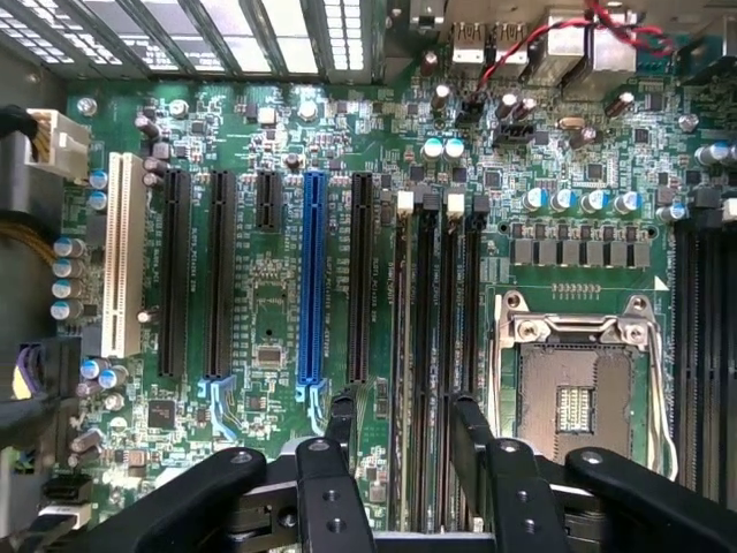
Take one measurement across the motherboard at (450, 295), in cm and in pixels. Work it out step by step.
True size ≈ 26.9 cm
Endpoints: (54, 313), (672, 286)
Size in pixels = √((672 - 54)² + (313 - 286)²) = 619 px
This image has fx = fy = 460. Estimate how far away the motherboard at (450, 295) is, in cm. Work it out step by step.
Depth = focal length × true size / size in pixels = 460 × 26.9 / 619 = 20.0 cm
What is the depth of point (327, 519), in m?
0.08
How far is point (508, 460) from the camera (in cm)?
9.9
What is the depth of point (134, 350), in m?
0.19
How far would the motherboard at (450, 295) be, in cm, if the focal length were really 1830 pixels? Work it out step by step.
Depth = focal length × true size / size in pixels = 1830 × 26.9 / 619 = 79.5 cm
